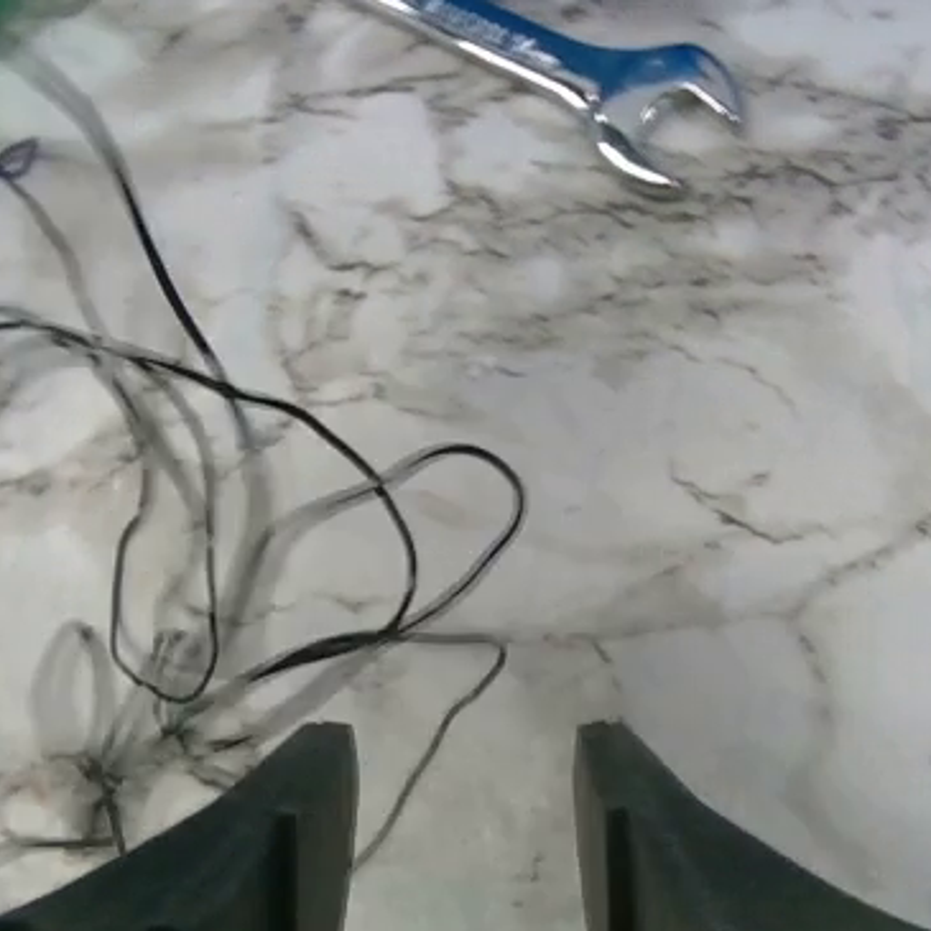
TCP to the silver wrench along tool axis (cm) = 14
left or right the silver wrench = right
